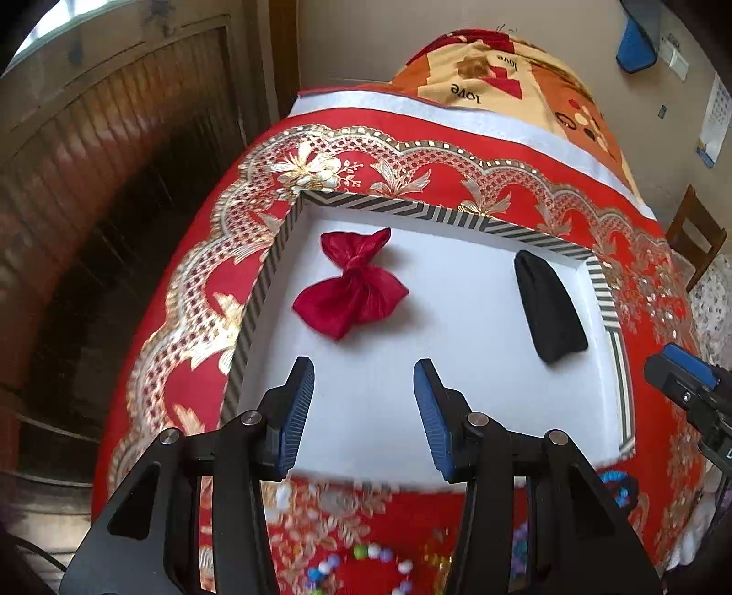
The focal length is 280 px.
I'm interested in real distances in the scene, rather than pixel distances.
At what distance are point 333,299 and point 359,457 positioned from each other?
4.44 inches

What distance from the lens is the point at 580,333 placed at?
0.194 meters

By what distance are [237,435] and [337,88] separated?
44.2 cm

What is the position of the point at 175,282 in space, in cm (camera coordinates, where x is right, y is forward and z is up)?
(-17.9, 22.8, 1.7)

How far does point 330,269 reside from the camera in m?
0.241

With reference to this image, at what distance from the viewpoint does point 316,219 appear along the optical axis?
0.862 ft

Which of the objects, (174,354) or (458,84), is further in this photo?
(458,84)

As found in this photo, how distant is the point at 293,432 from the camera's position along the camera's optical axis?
80mm

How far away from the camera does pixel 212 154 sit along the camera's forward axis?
0.419m

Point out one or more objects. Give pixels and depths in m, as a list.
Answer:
- white tray (375, 403): 0.188 m

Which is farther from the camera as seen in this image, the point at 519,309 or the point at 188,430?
the point at 519,309

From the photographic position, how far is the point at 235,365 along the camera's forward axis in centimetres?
16.2

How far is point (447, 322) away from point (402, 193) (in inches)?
6.32

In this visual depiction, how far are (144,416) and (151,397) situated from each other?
19 mm

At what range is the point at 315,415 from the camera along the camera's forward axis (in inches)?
7.12

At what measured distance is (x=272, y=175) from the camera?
0.308 m

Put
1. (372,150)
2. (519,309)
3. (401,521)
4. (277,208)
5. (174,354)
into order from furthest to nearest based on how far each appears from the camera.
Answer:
(372,150), (277,208), (519,309), (174,354), (401,521)

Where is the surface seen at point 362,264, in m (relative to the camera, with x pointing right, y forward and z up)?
(0.000, 0.219, 0.028)
